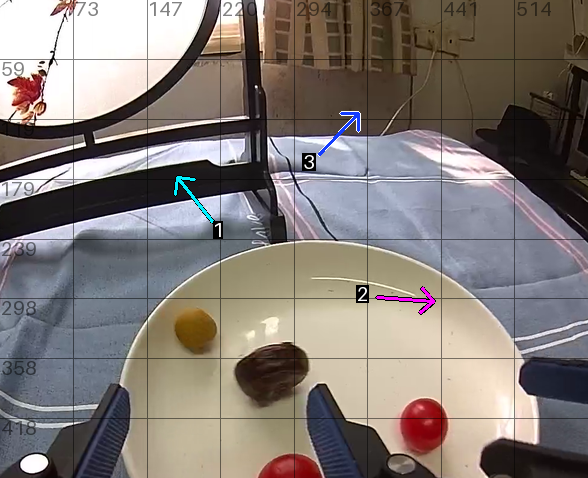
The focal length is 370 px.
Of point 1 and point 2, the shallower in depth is point 2.
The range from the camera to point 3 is 1.122m.
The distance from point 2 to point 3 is 0.963m.
